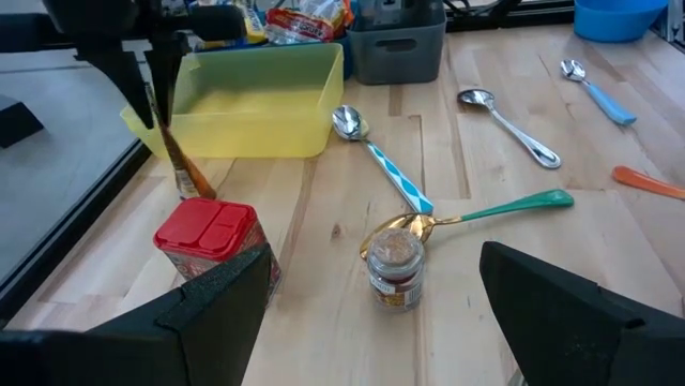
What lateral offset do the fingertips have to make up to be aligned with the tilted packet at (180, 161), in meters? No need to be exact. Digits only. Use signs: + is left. 0.17
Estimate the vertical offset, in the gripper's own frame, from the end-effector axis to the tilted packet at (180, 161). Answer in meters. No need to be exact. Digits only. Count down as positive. 0.03
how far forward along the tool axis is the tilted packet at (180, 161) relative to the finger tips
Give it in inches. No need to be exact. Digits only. 9
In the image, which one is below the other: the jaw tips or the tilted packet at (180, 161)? the jaw tips
